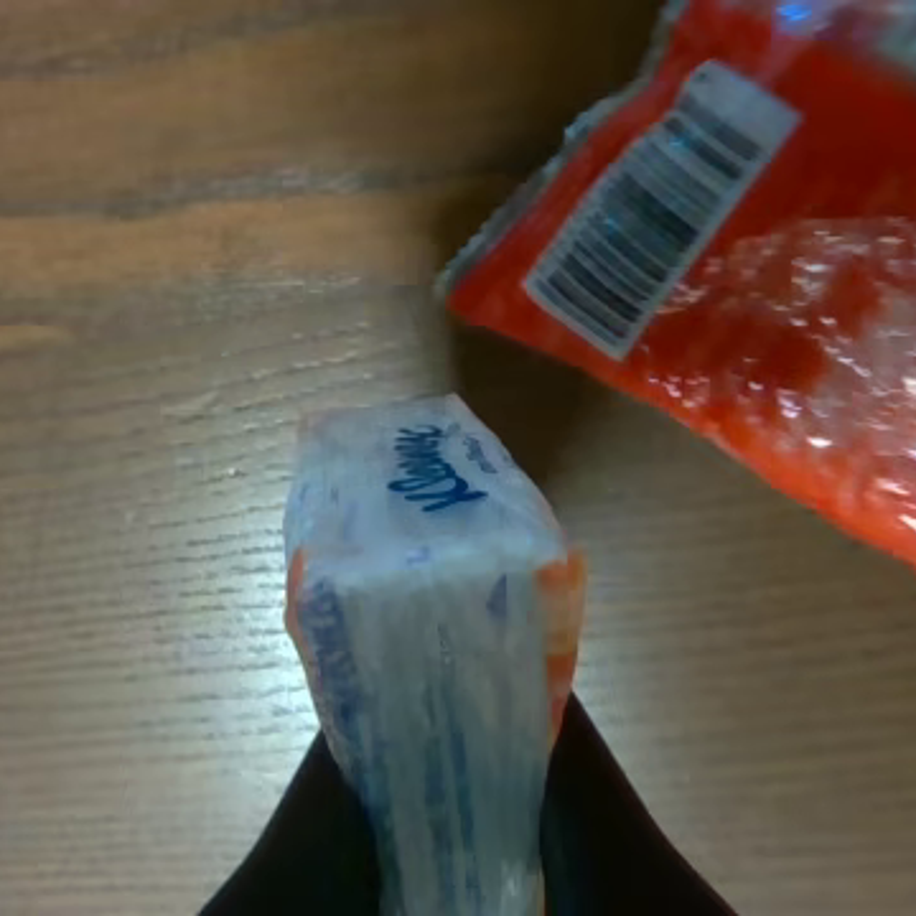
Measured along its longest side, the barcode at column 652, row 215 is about 0.043 m.
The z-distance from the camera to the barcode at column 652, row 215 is 0.122 m.
